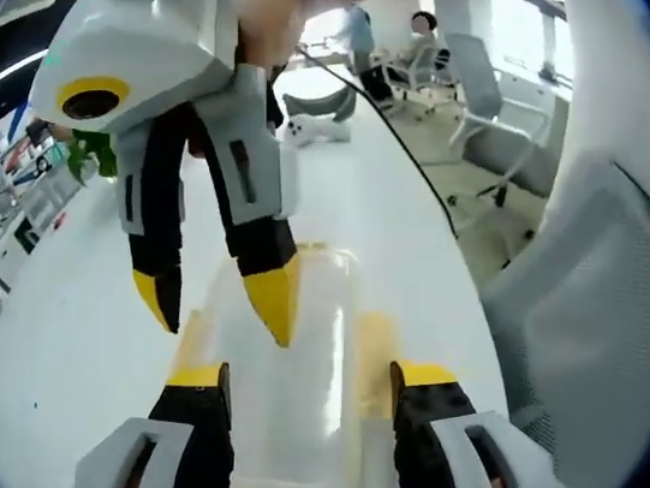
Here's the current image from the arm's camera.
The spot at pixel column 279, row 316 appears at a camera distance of 12.0 centimetres.
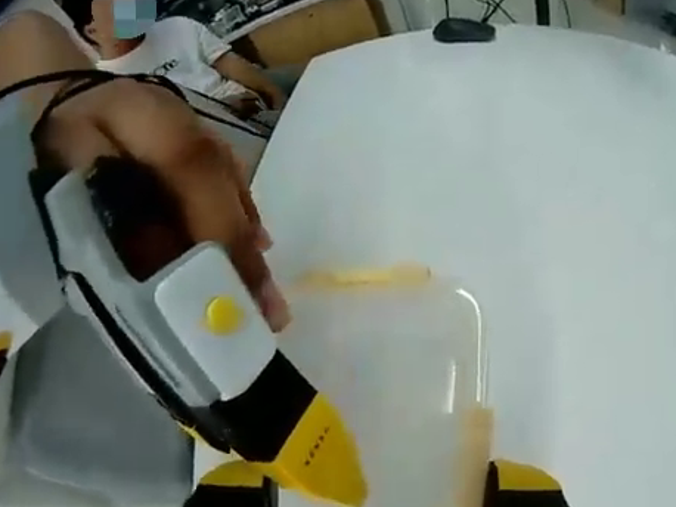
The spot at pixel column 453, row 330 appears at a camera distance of 18.4 centimetres.
